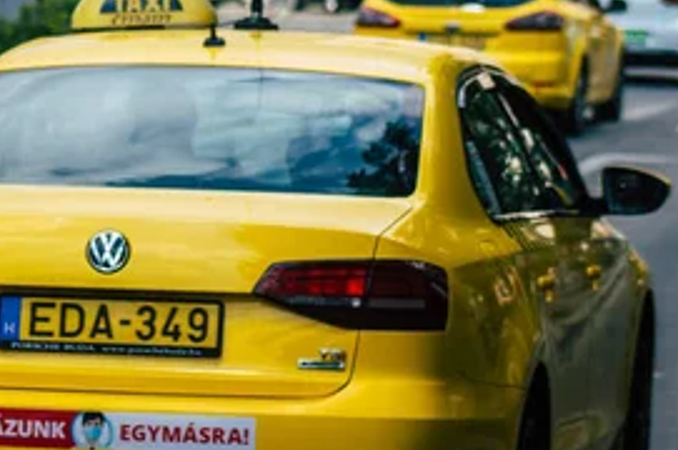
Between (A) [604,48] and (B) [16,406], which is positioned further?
(A) [604,48]

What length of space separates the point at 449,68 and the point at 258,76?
541 millimetres

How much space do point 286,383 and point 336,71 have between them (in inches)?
41.1

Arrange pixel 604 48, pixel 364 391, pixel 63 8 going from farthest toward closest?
pixel 63 8
pixel 604 48
pixel 364 391

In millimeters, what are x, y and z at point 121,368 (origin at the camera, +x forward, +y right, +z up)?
(7081, -449, -297)

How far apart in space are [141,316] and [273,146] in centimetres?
63

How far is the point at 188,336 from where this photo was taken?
23.3ft

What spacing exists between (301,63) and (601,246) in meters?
1.38

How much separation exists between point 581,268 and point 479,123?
1.86 ft

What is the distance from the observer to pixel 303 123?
25.0 ft

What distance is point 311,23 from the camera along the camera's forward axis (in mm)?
59491

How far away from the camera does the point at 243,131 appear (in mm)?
7604

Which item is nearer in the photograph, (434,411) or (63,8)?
(434,411)

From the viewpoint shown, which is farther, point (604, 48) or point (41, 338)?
point (604, 48)

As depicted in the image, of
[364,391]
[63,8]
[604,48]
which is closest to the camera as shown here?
[364,391]

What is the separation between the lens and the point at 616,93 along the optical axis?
30.3m

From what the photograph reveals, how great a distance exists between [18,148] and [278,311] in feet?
2.78

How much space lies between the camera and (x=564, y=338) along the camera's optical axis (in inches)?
321

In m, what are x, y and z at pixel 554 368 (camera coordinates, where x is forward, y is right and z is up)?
(7.96, 0.50, -0.33)

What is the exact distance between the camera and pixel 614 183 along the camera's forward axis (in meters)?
8.87

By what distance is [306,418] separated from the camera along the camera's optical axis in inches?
277

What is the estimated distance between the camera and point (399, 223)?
723cm

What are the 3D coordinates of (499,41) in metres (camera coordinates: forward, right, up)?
(27.01, 1.26, 1.45)
